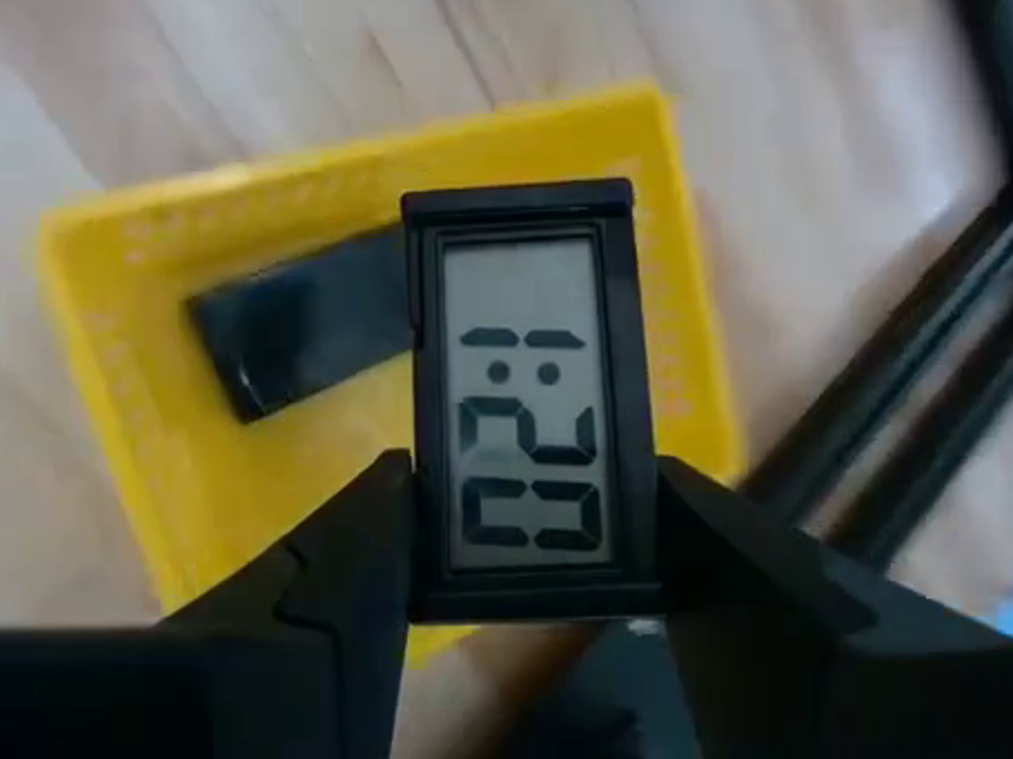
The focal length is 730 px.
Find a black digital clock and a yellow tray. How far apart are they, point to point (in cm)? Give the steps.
Black digital clock: pixel (535, 455), depth: about 9.5 cm
Yellow tray: pixel (223, 479), depth: about 19.4 cm
Difference across the image: about 7.6 cm
Depth difference = 19.4 - 9.5 = 9.9 cm
Straight-line distance = sqrt(difference across the image^2 + depth difference^2) = sqrt(7.6^2 + 9.9^2) = 12.5 cm
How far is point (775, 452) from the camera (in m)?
0.300
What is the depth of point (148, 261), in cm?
17.0
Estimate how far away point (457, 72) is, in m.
0.228
